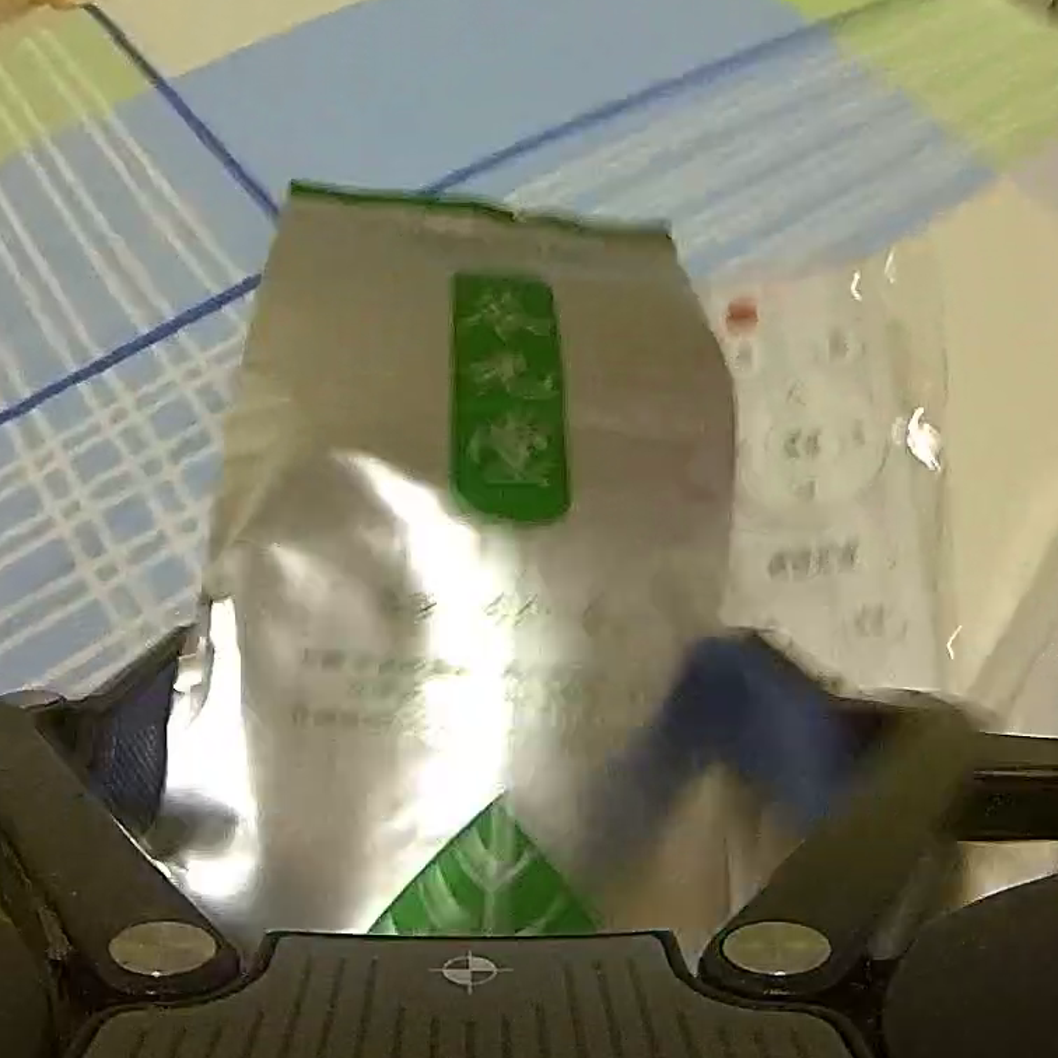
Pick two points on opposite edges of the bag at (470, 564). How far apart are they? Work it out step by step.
Actual size ≈ 5.9 cm
Edges: (211, 561), (727, 568)
Apparent size = √((727 − 211)² + (568 − 561)²) = 516 px
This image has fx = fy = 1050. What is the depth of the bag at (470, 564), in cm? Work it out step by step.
Distance from the camera = focal length × actual size / apparent size = 1050 × 5.9 / 516 = 12.0 cm
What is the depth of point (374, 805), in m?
0.10
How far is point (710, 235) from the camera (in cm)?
22.0
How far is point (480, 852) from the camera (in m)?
0.10
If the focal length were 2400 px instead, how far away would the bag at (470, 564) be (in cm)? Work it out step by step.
Distance from the camera = focal length × actual size / apparent size = 2400 × 5.9 / 516 = 27.4 cm
